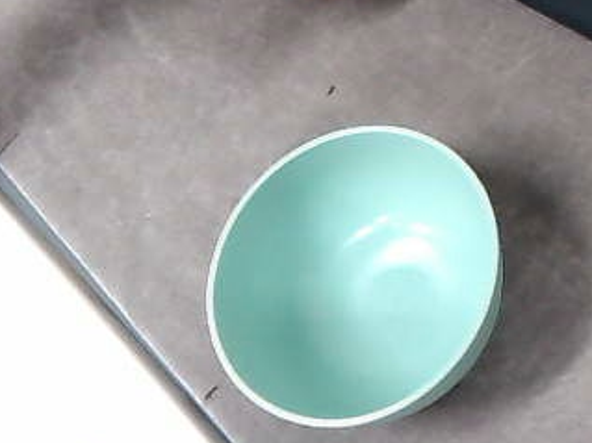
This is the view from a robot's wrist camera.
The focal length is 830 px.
Prompt: Estimate the distance between the camera and the teal bowl at x=357, y=275.
Response: Approximately 367 mm.

Prompt: Measured from the camera, is the spot at pixel x=477, y=117 farther than the spot at pixel x=539, y=321? Answer yes or no.
Response: Yes

Prompt: Which is further off, the spot at pixel x=77, y=442 or the spot at pixel x=574, y=212?
Response: The spot at pixel x=77, y=442 sits farther back.

Prompt: Determine the distance from the teal bowl at x=357, y=275 to the spot at pixel x=390, y=160.
Response: roughly 57 mm

Prompt: Which one is closer to the lens, the spot at pixel x=390, y=160 or the spot at pixel x=95, y=347, in this image?
Response: The spot at pixel x=390, y=160 is the nearer one.

Prompt: Checking: how far is the spot at pixel x=416, y=126 from my camera right now?
Response: Looks like 389 mm.

